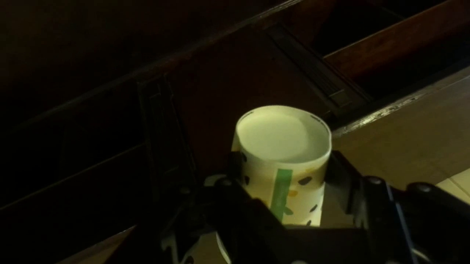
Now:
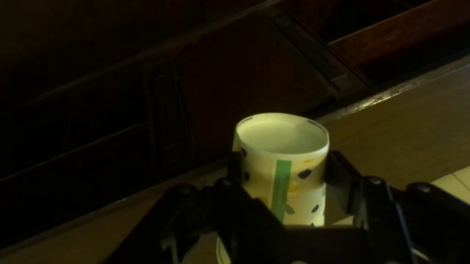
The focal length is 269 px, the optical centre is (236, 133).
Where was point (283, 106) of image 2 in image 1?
hidden
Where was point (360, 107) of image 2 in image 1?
[361, 124]
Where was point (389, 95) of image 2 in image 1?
[388, 111]
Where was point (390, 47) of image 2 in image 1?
[384, 57]
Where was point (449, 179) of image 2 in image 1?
[447, 182]
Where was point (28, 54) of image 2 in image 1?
[17, 77]
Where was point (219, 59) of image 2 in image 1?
[214, 76]
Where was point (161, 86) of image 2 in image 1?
[157, 105]
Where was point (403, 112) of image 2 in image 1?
[402, 126]
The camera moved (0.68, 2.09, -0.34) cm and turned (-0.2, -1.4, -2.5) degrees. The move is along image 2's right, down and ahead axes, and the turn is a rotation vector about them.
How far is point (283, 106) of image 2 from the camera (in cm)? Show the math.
In image 1: hidden, so can't triangulate
Depth: about 28.3 cm
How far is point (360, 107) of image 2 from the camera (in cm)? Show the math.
In image 1: (361, 124)
Lens distortion: small
With the camera's turn undone = (361, 124) rotated by (0.2, 1.4, 2.5) degrees = (369, 129)
Disparity in y = 129 - 107 = 22 px
Pixels from centre = 129 - 133 = -4 px
Depth = (focal length * move down - pixels from centre * move ahead) / disparity = (269 * 2.09 - (-4) * (-0.34)) / 22 = (562.21 - 1.36) / 22 = 560.85 / 22 = 25.5 cm
